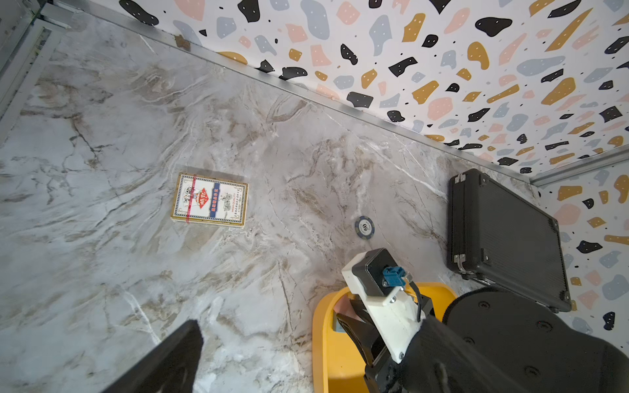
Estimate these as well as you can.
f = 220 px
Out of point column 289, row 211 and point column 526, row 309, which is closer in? point column 526, row 309
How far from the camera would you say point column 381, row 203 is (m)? ~0.421 m
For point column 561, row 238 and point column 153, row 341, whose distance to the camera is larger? point column 561, row 238
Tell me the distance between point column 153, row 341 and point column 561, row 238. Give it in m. ~0.986 m
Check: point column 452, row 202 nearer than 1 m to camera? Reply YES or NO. YES
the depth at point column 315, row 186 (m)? ~0.377 m
